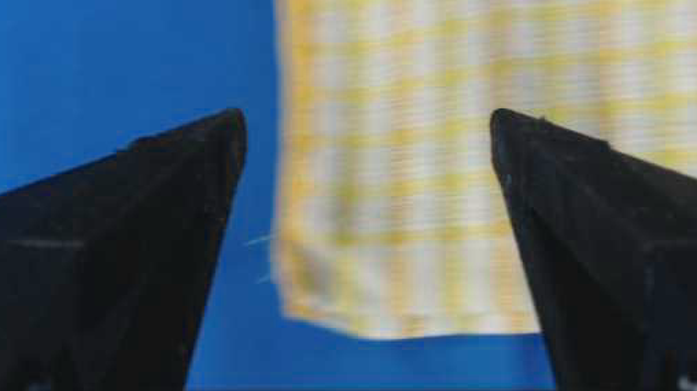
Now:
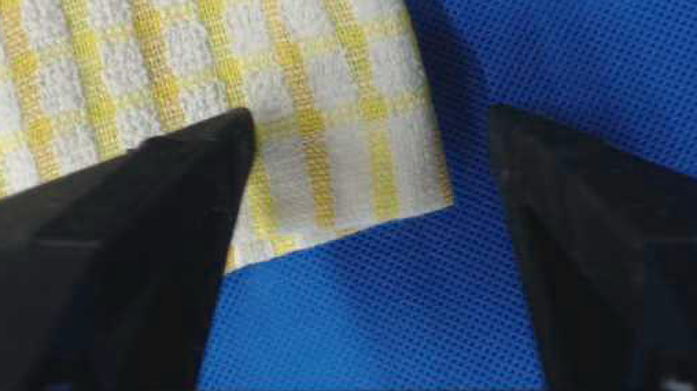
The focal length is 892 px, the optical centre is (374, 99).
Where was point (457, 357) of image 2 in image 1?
out of view
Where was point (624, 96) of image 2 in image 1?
out of view
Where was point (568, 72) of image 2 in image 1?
out of view
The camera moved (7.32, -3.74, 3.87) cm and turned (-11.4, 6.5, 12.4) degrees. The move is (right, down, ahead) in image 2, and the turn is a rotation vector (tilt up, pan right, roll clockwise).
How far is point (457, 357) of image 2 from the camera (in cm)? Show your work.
Match in image 1: out of view, so can't triangulate
Depth ≈ 16.9 cm
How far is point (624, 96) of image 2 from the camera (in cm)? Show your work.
Match in image 1: out of view, so can't triangulate
Depth ≈ 16.3 cm
